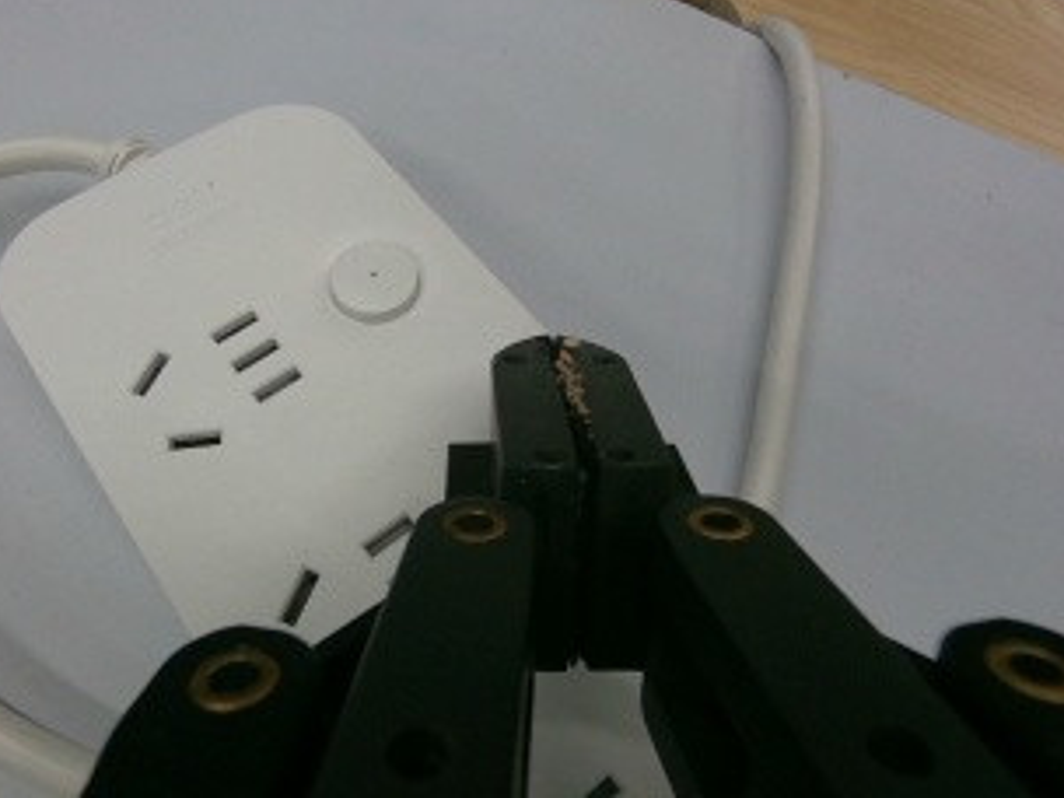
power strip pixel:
260,393
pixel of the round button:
376,281
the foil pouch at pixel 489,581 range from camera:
Foil pouch not visible
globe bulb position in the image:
No globe bulb in view
